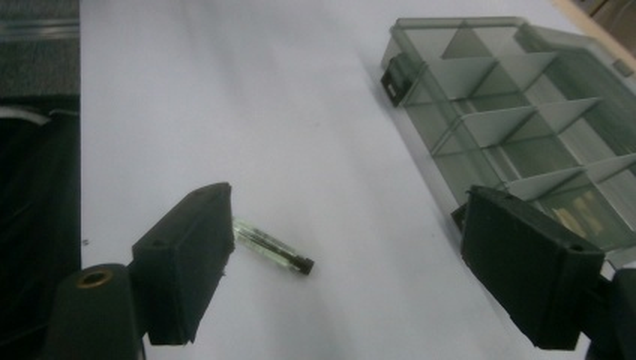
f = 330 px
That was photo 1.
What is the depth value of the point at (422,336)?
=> about 16.6 centimetres
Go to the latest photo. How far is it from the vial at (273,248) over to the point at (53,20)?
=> about 154.8 centimetres
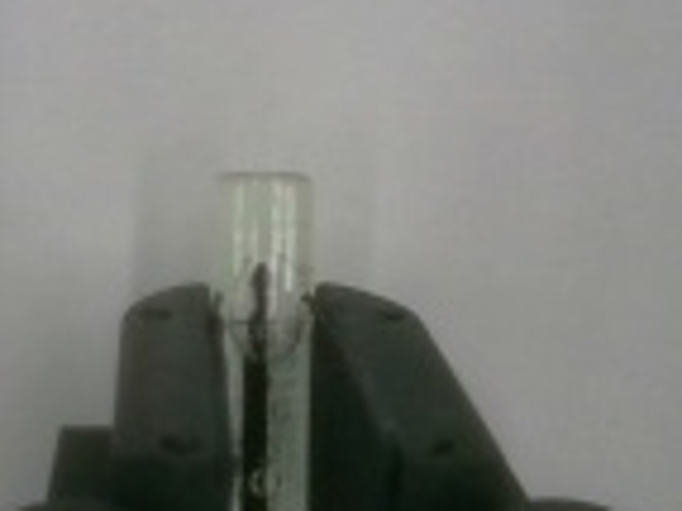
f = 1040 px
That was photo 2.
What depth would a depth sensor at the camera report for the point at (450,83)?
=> about 13.3 centimetres
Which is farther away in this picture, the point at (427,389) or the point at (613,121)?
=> the point at (613,121)
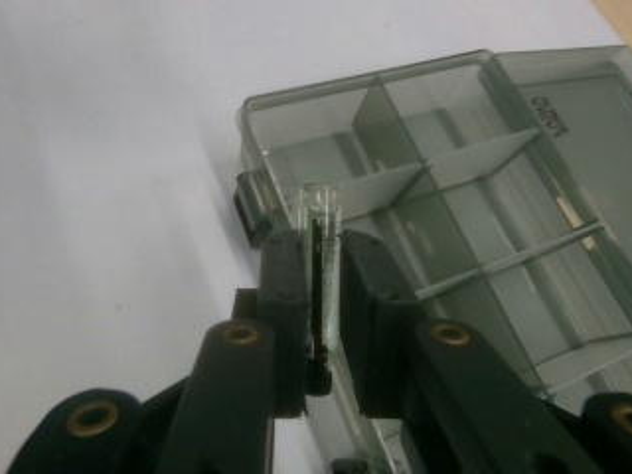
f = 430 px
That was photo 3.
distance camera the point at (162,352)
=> about 17.0 centimetres
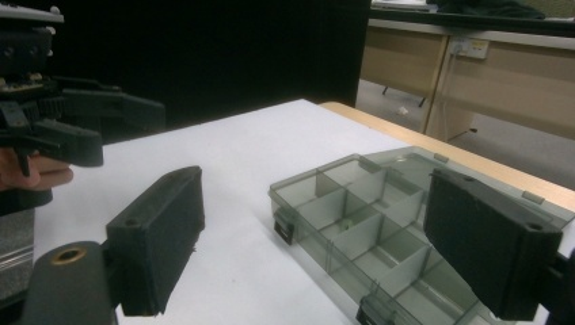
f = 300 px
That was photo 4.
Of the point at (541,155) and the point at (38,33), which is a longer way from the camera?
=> the point at (541,155)
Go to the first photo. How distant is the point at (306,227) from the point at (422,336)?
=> about 8.3 centimetres
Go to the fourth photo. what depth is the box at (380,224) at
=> about 27.4 centimetres
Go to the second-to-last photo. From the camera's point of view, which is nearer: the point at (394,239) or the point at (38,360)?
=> the point at (38,360)
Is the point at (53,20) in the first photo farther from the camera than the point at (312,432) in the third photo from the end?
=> yes
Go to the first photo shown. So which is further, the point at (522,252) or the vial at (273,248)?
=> the vial at (273,248)
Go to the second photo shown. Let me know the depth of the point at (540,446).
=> about 13.3 centimetres
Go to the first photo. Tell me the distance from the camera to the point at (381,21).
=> about 31.4 centimetres
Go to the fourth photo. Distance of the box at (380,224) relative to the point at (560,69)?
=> about 149.0 centimetres
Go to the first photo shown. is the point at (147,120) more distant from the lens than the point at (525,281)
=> yes
